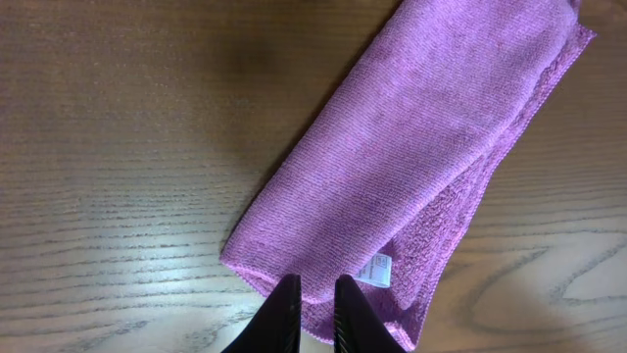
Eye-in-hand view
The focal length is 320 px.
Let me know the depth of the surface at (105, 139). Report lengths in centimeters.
Approx. 16.8 centimeters
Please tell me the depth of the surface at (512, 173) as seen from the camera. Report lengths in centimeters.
Approx. 24.2 centimeters
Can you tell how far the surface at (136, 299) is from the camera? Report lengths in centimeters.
Approx. 18.5 centimeters
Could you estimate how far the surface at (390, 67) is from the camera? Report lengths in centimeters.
Approx. 19.3 centimeters
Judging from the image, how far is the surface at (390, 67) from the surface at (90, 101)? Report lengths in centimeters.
Approx. 16.7 centimeters
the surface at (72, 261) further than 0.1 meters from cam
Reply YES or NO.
YES
